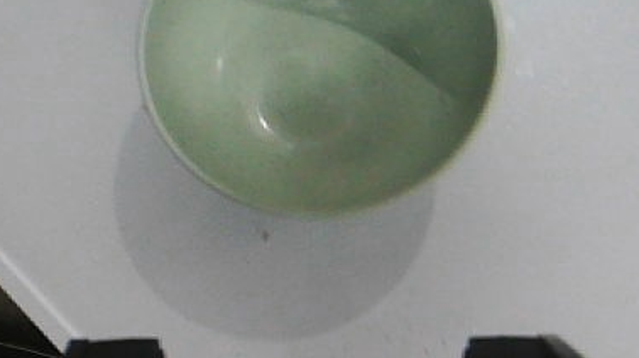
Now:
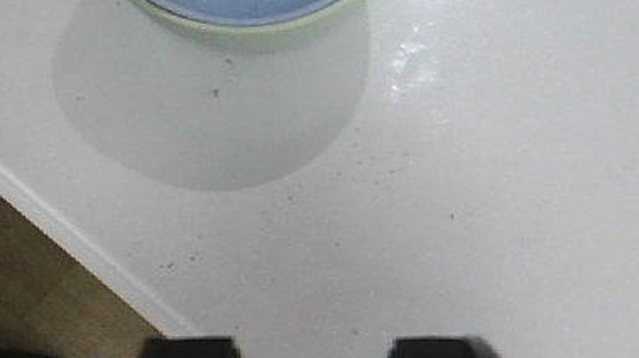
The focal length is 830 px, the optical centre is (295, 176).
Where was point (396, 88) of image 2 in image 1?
[455, 261]
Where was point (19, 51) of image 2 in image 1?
[66, 172]
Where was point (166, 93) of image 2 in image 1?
[212, 235]
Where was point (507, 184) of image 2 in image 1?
out of view
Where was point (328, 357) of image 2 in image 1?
out of view
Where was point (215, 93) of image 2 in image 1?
[263, 240]
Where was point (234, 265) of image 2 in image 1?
out of view
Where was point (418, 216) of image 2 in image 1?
out of view
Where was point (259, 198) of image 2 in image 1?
out of view
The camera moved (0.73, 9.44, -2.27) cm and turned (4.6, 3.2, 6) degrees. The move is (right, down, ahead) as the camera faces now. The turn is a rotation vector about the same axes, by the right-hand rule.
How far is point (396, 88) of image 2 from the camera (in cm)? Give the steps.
In image 1: (455, 261)
Lens distortion: small
Corrected for the turn = (455, 261) rotated by (-4.6, -3.2, -6) degrees = (420, 313)
Shift in y = 313 - 88 = 225 px
Pixels from centre = 313 - 176 = 137 px
Depth = (focal length * move down - pixels from centre * move ahead) / shift = (830 * 9.44 - 137 * (-2.27)) / 225 = (7835.2 - (-310.99)) / 225 = 8146.19 / 225 = 36.2 cm
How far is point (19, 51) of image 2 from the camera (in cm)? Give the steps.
In image 1: (66, 172)
Lens distortion: small
Corrected for the turn = (66, 172) rotated by (-4.6, -3.2, -6) degrees = (19, 266)
Shift in y = 266 - 51 = 215 px
Pixels from centre = 266 - 176 = 90 px
Depth = (focal length * move down - pixels from centre * move ahead) / shift = (830 * 9.44 - 90 * (-2.27)) / 215 = (7835.2 - (-204.3)) / 215 = 8039.5 / 215 = 37.4 cm
